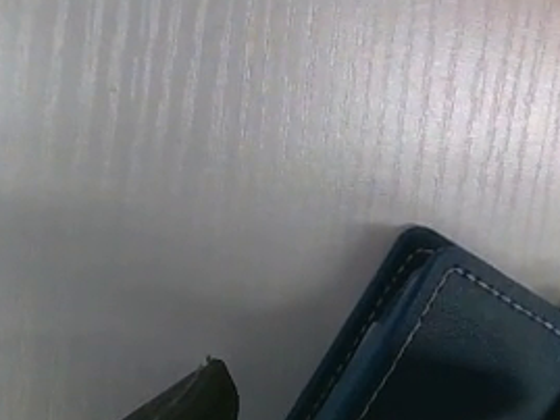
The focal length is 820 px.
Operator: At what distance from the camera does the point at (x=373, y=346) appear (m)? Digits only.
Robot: 0.142
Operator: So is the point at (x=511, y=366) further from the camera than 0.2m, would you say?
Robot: No.
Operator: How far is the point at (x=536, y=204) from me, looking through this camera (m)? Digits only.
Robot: 0.163
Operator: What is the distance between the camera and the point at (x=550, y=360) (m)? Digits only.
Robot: 0.149
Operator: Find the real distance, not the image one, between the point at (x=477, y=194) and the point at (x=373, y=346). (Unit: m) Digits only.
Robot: 0.040
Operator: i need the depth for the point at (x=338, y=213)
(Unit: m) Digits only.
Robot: 0.154
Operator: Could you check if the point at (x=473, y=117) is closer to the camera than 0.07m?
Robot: No.
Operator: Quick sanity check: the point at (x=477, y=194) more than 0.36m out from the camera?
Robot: No.
